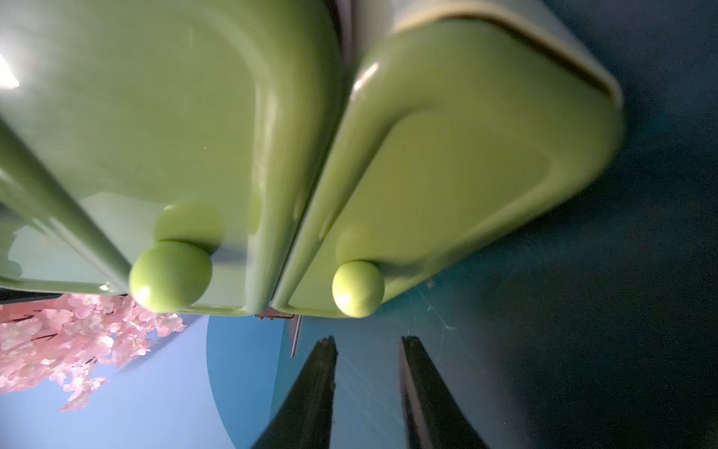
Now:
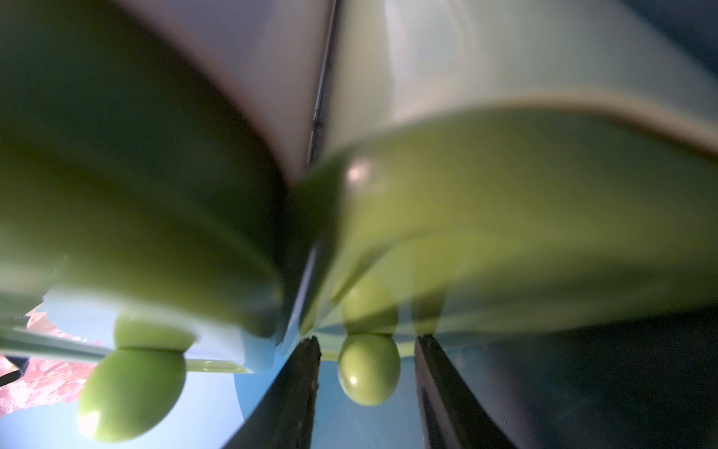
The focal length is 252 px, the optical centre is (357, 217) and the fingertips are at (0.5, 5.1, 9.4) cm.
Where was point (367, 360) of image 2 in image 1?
[356, 276]
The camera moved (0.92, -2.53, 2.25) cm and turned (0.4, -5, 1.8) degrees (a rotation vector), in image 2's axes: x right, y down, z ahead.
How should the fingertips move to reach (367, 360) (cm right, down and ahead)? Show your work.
Match in image 1: (356, 276)
Lens distortion: small
Without the rotation = (356, 276) rotated by (-0.4, 5, -1.8) degrees = (380, 278)
Disparity in y = 278 - 360 = -82 px
Pixels from centre = 278 - 217 = 61 px
Depth = (focal length · move down - pixels from centre · move ahead) / disparity = (252 · (-2.53) - 61 · 2.25) / (-82) = (-637.56 - 137.25) / (-82) = -774.81 / (-82) = 9.4 cm
Right of the camera ≈ 0.4 cm
Down from the camera ≈ 5.0 cm
Offset = (right, down, depth) - fingertips = (0.4, 5.0, 9.4) - (0.5, 5.1, 9.4) = (-0.1, -0.1, 0.0) cm
Would the fingertips close on that exact spot? yes
